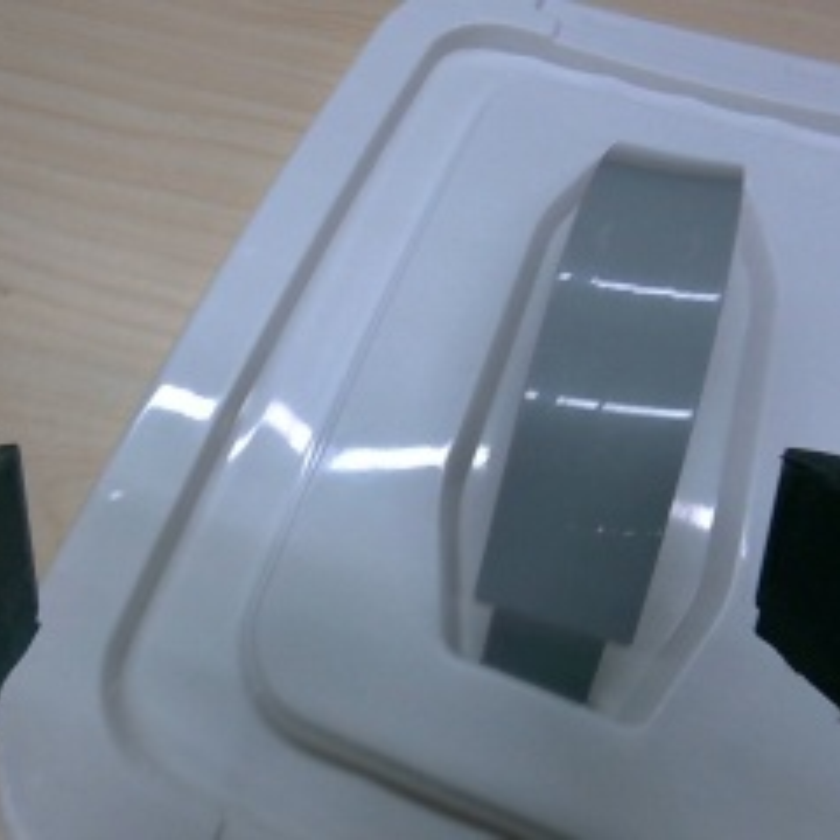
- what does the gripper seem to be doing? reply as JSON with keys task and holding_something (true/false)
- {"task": "probably lining up to grab the handle", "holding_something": false}
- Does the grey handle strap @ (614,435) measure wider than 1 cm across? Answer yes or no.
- Yes
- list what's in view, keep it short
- white plastic lid, grey handle, wood-look surface, black gripper fingers
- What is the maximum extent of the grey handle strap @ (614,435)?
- 9 cm
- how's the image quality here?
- a bit soft and grainy, with bright glare streaks
